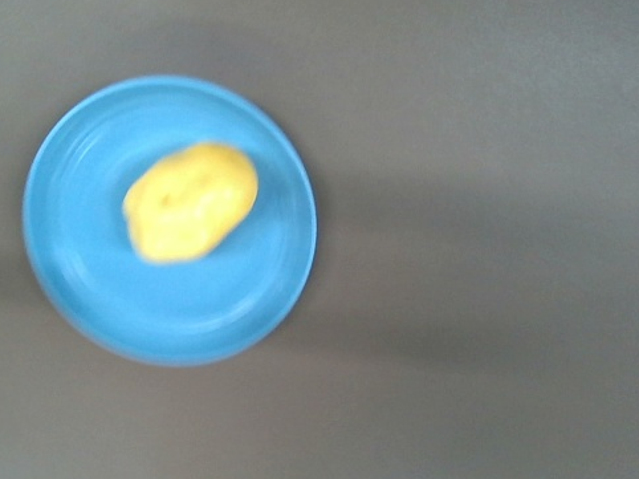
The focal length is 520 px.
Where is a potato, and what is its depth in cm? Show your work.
Location: (187, 202)
Opposite edges: (138, 252), (239, 150)
Span in the image = √((239 − 138)² + (252 − 150)²) = 144 px
True span ≈ 9.0 cm
Depth = focal length × true span / span in the image = 520 × 9.0 / 144 = 32.5 cm
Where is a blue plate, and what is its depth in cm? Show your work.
Location: (196, 312)
Opposite edges: (24, 220), (314, 220)
Span in the image = 314 − 24 = 290 px
True span ≈ 19.7 cm
Depth = focal length × true span / span in the image = 520 × 19.7 / 290 = 35.3 cm
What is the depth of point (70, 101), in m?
0.337
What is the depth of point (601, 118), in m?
0.344
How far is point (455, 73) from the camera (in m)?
0.332
